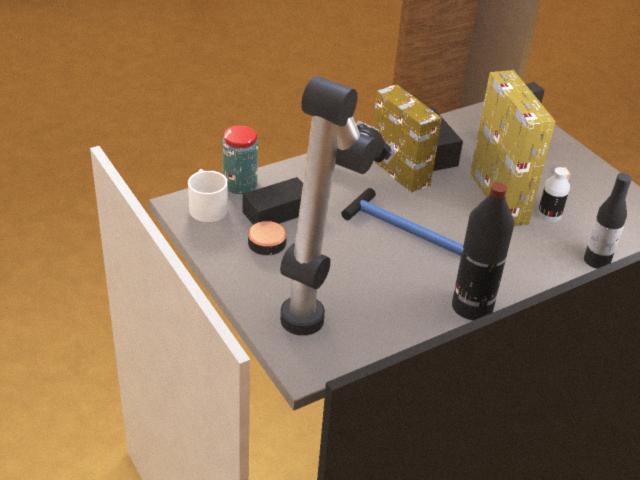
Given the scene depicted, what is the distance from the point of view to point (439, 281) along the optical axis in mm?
2010

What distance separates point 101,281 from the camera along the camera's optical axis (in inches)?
127.50

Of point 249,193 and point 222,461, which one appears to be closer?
point 222,461

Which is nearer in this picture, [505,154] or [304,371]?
[304,371]

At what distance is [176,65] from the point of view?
439.7 centimetres

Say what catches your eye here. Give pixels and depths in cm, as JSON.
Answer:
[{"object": "bottle", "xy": [554, 196], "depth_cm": 214.5}, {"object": "mug", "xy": [207, 196], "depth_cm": 207.3}]

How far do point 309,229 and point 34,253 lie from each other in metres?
1.89

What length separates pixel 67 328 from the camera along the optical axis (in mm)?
3059

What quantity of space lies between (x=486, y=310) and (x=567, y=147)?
0.72 metres

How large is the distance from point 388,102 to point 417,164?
0.531ft

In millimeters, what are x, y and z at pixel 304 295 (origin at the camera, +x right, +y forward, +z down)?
(-30, 1813, 108)

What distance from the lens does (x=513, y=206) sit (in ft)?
6.98

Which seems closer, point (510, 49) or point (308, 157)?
point (308, 157)

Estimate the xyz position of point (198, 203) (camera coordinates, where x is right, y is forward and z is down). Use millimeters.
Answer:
(-272, 2090, -82)

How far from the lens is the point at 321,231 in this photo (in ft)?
5.69

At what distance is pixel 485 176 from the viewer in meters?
2.24

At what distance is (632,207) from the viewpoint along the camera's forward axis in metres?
2.25

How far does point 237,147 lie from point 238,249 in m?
0.24
